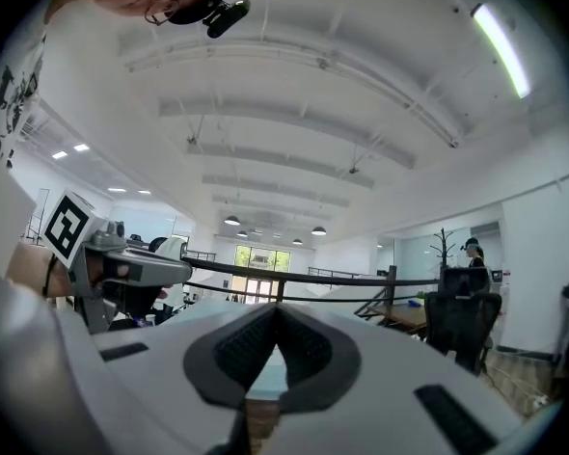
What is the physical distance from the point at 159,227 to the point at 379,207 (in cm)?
732.2

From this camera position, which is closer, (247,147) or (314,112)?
(314,112)

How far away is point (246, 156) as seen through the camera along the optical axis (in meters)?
3.551

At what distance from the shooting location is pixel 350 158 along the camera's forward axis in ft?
11.082

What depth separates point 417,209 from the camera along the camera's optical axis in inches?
110.08

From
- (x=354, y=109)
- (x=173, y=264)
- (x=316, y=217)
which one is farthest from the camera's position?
(x=316, y=217)

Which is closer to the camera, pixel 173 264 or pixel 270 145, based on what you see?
pixel 173 264

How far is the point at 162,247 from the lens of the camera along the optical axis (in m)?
0.884

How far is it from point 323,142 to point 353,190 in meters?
2.364

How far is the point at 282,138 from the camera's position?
10.084ft

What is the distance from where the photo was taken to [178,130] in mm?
2465

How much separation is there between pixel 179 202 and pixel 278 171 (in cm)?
302.6

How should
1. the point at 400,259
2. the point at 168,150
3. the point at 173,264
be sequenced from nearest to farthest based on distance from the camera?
the point at 173,264
the point at 168,150
the point at 400,259

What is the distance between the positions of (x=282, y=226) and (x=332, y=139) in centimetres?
465.6

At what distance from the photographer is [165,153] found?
103.28 inches

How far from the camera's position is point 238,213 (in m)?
6.577

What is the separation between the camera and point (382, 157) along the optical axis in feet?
9.831

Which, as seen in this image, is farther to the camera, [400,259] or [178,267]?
[400,259]

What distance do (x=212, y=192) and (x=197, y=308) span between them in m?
5.529

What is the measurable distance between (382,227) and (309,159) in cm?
288.4

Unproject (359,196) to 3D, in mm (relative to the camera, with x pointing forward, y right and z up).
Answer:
(5052, 2780, 1179)

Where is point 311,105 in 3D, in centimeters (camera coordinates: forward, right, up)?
(214.2, 47.4, 216.0)

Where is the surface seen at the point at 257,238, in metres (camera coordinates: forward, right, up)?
(6.633, -1.228, -0.511)
